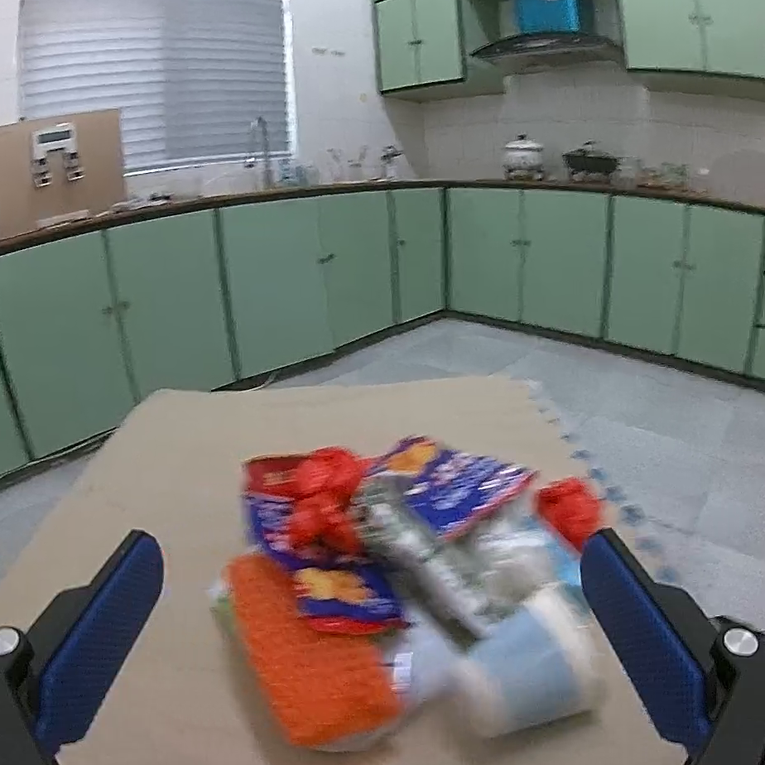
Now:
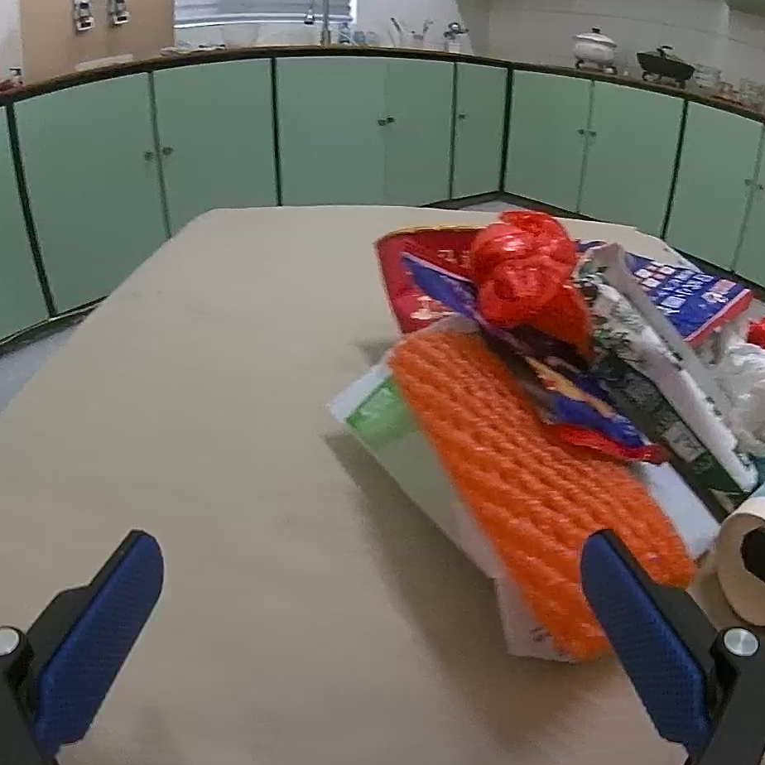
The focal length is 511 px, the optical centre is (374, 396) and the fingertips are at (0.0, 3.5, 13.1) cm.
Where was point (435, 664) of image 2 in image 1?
[257, 751]
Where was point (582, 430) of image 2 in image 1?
[325, 619]
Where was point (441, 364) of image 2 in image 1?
[247, 577]
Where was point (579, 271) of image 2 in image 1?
[358, 496]
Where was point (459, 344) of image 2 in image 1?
[260, 564]
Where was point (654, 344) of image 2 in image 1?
[410, 544]
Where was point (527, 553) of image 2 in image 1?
[279, 700]
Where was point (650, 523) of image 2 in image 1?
[362, 674]
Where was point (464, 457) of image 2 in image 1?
[249, 636]
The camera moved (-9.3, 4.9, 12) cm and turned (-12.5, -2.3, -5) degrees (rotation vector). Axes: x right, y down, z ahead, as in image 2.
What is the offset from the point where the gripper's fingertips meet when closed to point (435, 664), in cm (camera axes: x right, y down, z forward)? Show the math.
Match in image 1: (257, 751)
Lens distortion: too large to triangulate
Estimated depth ≈ 15.4 cm
Right of the camera ≈ 2.1 cm
Down from the camera ≈ 9.0 cm
From the fingertips = (right, down, depth) - fingertips = (2.1, 9.0, 15.4) - (0.0, 3.5, 13.1) = (2.1, 5.5, 2.3) cm
If I closed now, would that point be between the fingertips? no
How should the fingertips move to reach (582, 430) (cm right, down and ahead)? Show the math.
Match in image 1: (325, 619)
Lens distortion: too large to triangulate
Estimated depth ≈ 15.8 cm
Right of the camera ≈ 6.8 cm
Down from the camera ≈ 1.1 cm
From the fingertips = (right, down, depth) - fingertips = (6.8, 1.1, 15.8) - (0.0, 3.5, 13.1) = (6.8, -2.4, 2.7) cm
If I closed now, would that point be between the fingertips? no
